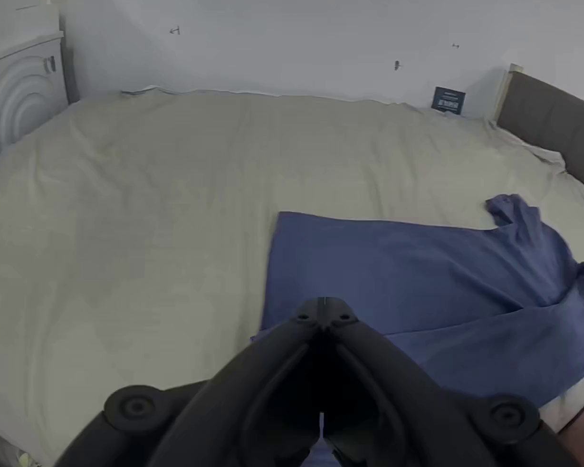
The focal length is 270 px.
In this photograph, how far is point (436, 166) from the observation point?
0.595 m

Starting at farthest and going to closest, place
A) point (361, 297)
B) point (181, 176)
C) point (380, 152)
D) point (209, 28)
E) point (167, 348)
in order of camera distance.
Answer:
1. point (209, 28)
2. point (380, 152)
3. point (181, 176)
4. point (361, 297)
5. point (167, 348)

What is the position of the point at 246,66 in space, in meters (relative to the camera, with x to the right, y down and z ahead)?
(-0.211, -0.682, 0.965)

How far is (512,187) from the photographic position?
53.6 cm

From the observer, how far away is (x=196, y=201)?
443 millimetres

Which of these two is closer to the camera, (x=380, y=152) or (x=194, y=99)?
(x=380, y=152)

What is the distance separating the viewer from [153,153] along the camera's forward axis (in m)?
0.553

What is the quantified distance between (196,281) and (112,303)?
0.393 ft

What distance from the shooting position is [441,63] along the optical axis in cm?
90.7

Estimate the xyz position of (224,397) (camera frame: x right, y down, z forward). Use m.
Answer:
(-0.017, 0.040, 0.058)

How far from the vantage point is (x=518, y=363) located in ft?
0.796

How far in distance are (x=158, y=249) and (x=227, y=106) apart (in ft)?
2.035

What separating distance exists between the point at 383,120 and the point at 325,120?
0.687 feet

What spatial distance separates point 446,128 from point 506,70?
649 mm

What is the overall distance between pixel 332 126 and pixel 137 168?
1.747ft

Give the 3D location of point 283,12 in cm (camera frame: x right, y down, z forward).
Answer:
(-6.1, -85.0, 80.8)

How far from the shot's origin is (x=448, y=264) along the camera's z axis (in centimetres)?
36.7

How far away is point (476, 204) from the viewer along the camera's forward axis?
0.483 meters

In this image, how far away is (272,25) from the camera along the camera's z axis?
846 mm

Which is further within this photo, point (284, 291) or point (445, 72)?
point (445, 72)

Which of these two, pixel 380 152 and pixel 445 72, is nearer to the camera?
pixel 380 152

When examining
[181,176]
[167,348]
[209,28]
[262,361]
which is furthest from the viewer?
[209,28]

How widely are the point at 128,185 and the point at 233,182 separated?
0.212 m
